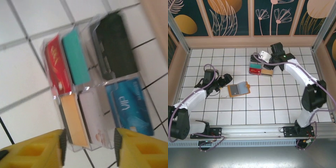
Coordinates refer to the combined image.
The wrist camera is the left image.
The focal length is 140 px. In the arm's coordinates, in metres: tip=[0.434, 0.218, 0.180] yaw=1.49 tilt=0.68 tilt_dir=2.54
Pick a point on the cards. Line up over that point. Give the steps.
Cards: at (58, 68)
Where the gripper would land: (54, 115)
Offset right in the picture: about 0.001 m
Offset up in the picture: about 0.079 m
Picture right, in the arm's axes = (cos(yaw), sin(yaw)) = (cos(1.49), sin(1.49)) = (0.081, 0.997)
Picture up, in the arm's axes = (-sin(yaw), cos(yaw)) = (-0.997, 0.081)
Move = offset right * picture right + offset up * picture up = 0.001 * (0.081, 0.997) + 0.079 * (-0.997, 0.081) = (-0.079, 0.007) m
New position = tip + move = (0.434, 0.218) + (-0.079, 0.007) = (0.355, 0.225) m
Length of the move = sqrt((-0.079)^2 + 0.007^2) = 0.079 m
Lined up before moving (within 0.02 m)? 0.079 >= 0.02, so no
